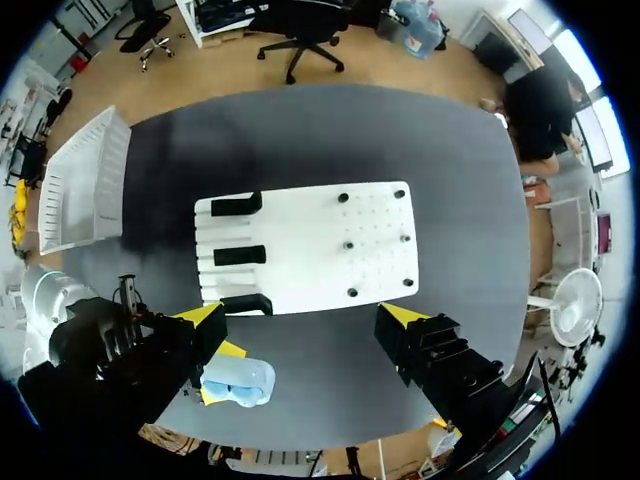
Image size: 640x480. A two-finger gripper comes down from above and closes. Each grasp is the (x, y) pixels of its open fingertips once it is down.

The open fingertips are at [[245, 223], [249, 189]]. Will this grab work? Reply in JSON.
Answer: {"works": true}

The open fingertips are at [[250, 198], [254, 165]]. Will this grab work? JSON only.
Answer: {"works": false, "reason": "finger_hits_object"}

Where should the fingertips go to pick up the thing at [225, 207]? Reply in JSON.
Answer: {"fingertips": [[239, 191], [241, 224]]}

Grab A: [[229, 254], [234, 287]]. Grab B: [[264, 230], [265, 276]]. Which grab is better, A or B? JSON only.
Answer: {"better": "B", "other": "finger_hits_object"}

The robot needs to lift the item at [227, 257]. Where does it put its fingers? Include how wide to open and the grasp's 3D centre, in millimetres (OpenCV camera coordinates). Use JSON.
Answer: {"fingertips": [[241, 238], [245, 272]], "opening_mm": 42, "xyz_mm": [-79, 27, 250]}

